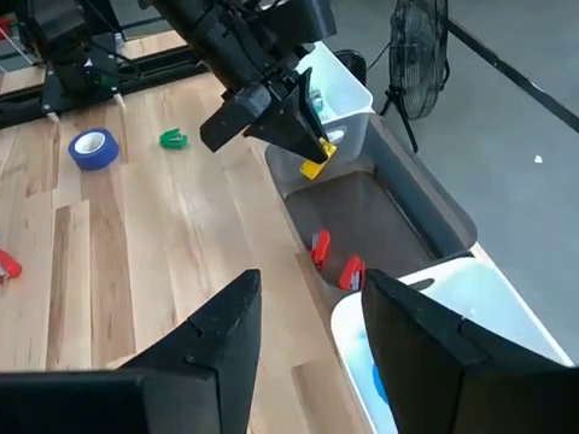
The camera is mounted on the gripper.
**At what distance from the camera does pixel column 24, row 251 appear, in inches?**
About 17.8 inches.

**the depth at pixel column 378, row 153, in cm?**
Looks like 45.2 centimetres.

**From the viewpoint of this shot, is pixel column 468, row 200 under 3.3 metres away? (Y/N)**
Y

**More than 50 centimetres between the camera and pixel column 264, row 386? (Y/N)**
N

